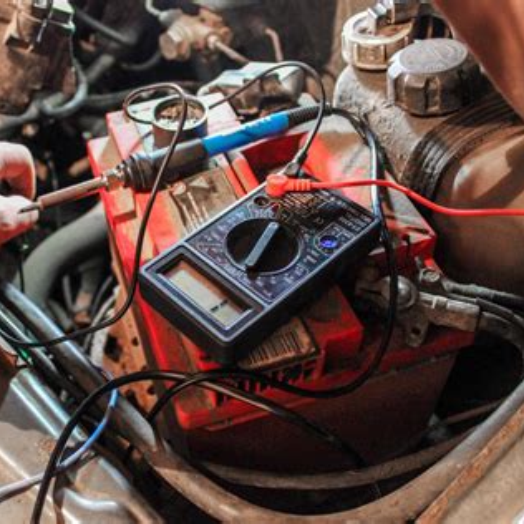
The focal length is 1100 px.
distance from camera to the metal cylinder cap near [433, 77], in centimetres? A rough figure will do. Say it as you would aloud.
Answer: Fifty-eight centimetres.
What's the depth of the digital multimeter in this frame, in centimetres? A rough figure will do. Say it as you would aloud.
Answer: Fifty-four centimetres.
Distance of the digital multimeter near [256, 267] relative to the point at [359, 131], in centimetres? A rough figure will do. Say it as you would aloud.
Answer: Thirteen centimetres.
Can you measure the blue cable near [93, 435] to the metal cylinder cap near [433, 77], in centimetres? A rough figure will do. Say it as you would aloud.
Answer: Twenty-six centimetres.
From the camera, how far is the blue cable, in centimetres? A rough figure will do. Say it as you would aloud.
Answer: Fifty-six centimetres.
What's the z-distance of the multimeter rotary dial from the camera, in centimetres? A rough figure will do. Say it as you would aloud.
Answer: Fifty-four centimetres.
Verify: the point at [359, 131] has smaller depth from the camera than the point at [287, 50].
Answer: Yes.
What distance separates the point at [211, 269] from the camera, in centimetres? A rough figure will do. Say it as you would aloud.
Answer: Fifty-four centimetres.
